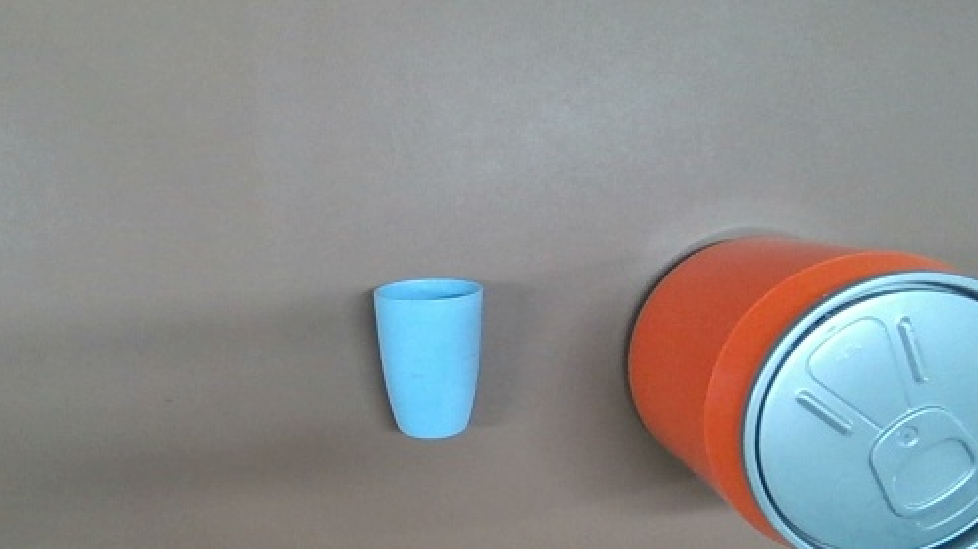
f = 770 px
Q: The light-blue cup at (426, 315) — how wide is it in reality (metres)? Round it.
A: 0.07 m
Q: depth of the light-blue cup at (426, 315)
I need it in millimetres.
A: 521 mm
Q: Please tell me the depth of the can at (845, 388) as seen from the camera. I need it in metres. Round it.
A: 0.39 m
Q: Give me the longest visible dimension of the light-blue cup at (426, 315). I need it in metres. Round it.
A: 0.12 m
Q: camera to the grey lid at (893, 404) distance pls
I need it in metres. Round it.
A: 0.39 m
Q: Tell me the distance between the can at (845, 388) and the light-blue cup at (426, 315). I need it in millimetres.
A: 253 mm
